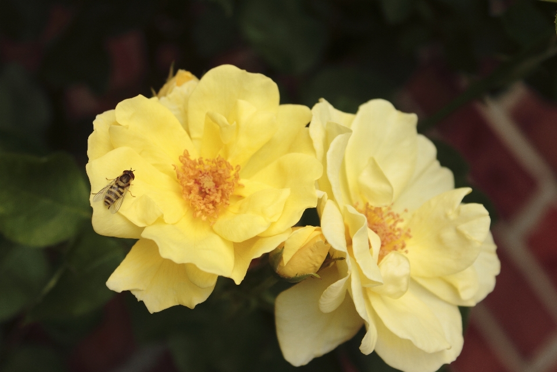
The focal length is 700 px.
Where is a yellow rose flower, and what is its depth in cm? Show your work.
Location: (201, 182)
Endpoints: (116, 290), (276, 86)
Size in pixels = sqrt((276 - 116)^2 + (290 - 86)^2) = 259 px
Physical size: about 8.2 cm
Distance = focal length * physical size / size in pixels = 700 * 8.2 / 259 = 22.2 cm
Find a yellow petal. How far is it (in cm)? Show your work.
Location: (156, 279)
Endpoints: (119, 265), (206, 298)
Size in pixels = sqrt((206 - 119)^2 + (298 - 265)^2) = 93 px
Physical size: about 2.8 cm
Distance = focal length * physical size / size in pixels = 700 * 2.8 / 93 = 21.1 cm
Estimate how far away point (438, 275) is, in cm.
23.7
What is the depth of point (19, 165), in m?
0.244
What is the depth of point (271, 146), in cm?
23.4
